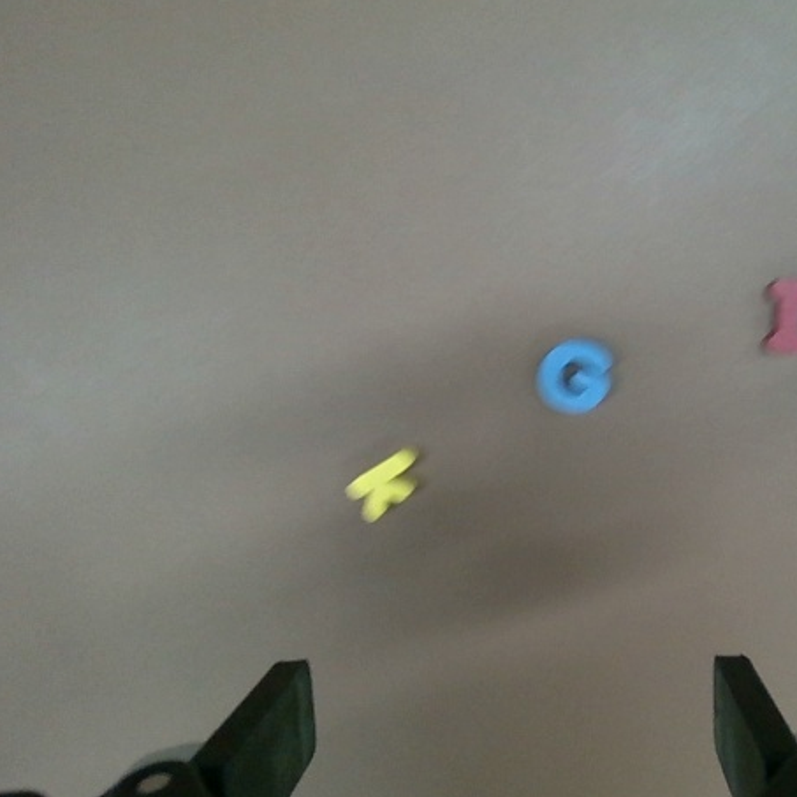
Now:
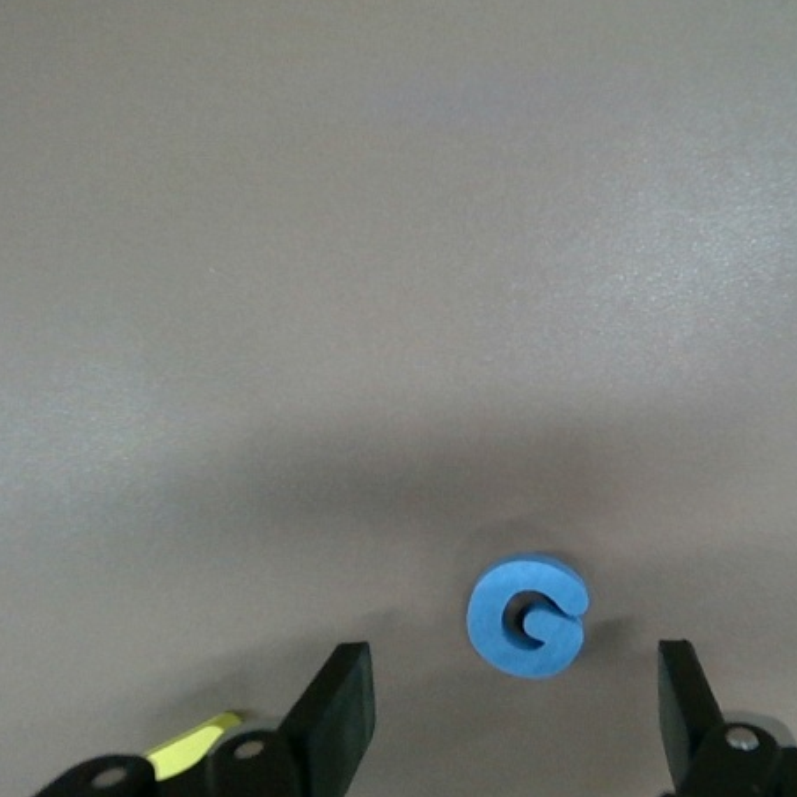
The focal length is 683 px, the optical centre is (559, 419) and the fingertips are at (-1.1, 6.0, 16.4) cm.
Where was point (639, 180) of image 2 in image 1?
[623, 104]
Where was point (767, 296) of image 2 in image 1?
[705, 172]
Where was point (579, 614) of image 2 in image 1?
[606, 371]
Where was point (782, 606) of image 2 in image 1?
[723, 361]
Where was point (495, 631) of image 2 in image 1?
[555, 388]
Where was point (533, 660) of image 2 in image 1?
[579, 401]
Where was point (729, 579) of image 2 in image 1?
[691, 349]
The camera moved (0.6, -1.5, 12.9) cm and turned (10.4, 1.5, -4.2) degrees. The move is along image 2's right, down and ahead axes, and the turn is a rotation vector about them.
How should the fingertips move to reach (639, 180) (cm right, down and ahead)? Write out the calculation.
Same point in image 1: (623, 104)
Lens distortion: small
Without the rotation = (623, 104) rotated by (-10.4, -1.5, 4.2) degrees = (619, 249)
Shift in y = 249 - 180 = 69 px
Pixels from centre = 249 - 419 = -170 px
Depth = (focal length × move down - pixels from centre × move ahead) / shift = (683 × (-1.5) - (-170) × 12.9) / 69 = (-1024.5 - (-2193)) / 69 = 1168.5 / 69 = 16.9 cm
Right of the camera = (x - centre x) × depth / focal length = (639 - 559) × 16.9 / 683 = 2.0 cm
Down from the camera = (y - centre y) × depth / focal length = (180 - 419) × 16.9 / 683 = -5.9 cm
Offset = (right, down, depth) - fingertips = (2.0, -5.9, 16.9) - (-1.1, 6.0, 16.4) = (3.1, -11.9, 0.5) cm
Between the fingers? no
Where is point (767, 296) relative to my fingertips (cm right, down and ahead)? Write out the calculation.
Same point in image 1: (705, 172)
Lens distortion: small
Without the rotation = (705, 172) rotated by (-10.4, -1.5, 4.2) degrees = (693, 316)
Shift in x = 693 - 767 = -74 px
Pixels from centre = 693 - 559 = 134 px
Depth = (focal length × move right - pixels from centre × move ahead) / shift = (683 × 0.6 - 134 × 12.9) / (-74) = (409.8 - 1728.6) / (-74) = -1318.8 / (-74) = 17.8 cm
Right of the camera = (x - centre x) × depth / focal length = (767 - 559) × 17.8 / 683 = 5.4 cm
Down from the camera = (y - centre y) × depth / focal length = (296 - 419) × 17.8 / 683 = -3.2 cm
Offset = (right, down, depth) - fingertips = (5.4, -3.2, 17.8) - (-1.1, 6.0, 16.4) = (6.5, -9.2, 1.4) cm
Between the fingers? no
